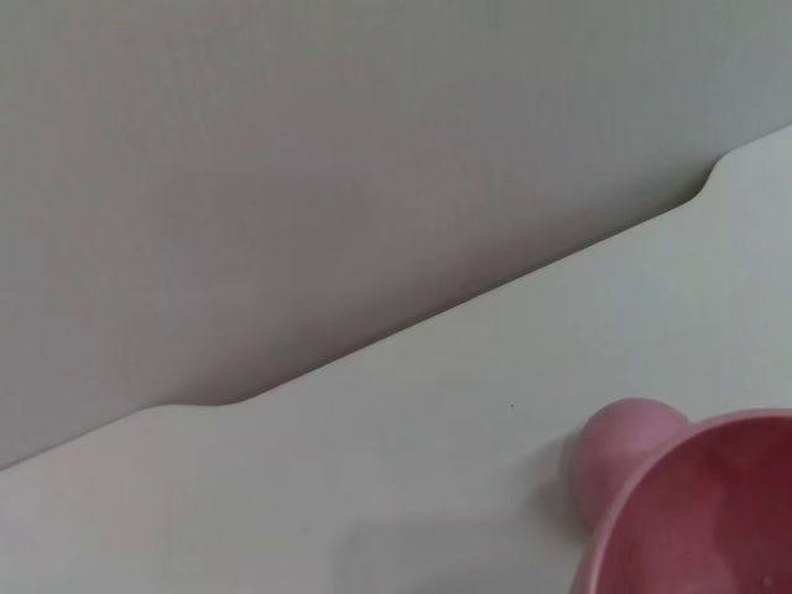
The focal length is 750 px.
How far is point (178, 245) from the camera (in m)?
0.354
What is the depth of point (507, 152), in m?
0.417
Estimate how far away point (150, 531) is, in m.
0.382
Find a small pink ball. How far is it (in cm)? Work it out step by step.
Position in the image: (626, 452)
Edge pixels: (572, 493), (660, 403)
Size in the image = sqrt((660 - 572)^2 + (493 - 403)^2) = 126 px
Actual size: about 5.7 cm
Depth = focal length * actual size / size in the image = 750 * 5.7 / 126 = 33.9 cm
